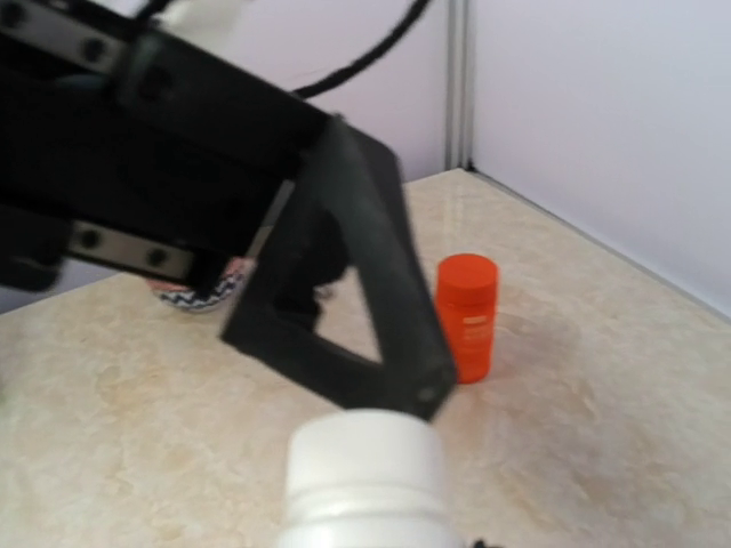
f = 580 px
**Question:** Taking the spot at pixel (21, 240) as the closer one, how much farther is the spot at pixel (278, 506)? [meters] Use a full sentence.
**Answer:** Along the depth axis, the spot at pixel (278, 506) lies beyond the spot at pixel (21, 240) by 0.299 m.

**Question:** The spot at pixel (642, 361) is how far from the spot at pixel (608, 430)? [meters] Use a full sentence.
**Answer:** The vector from the spot at pixel (608, 430) to the spot at pixel (642, 361) has a length of 0.101 m.

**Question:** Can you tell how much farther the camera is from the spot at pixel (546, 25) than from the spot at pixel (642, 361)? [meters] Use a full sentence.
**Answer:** The front-to-back separation from the spot at pixel (642, 361) back to the spot at pixel (546, 25) is 0.181 m.

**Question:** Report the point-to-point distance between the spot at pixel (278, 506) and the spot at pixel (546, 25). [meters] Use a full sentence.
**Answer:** The distance separating the spot at pixel (278, 506) and the spot at pixel (546, 25) is roughly 0.645 m.

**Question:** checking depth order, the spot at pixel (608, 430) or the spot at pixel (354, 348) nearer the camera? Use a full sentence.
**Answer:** Out of the spot at pixel (608, 430) and the spot at pixel (354, 348), closest to the camera is the spot at pixel (608, 430).

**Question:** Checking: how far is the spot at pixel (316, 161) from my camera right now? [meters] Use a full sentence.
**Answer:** The spot at pixel (316, 161) is at a depth of 0.144 m.

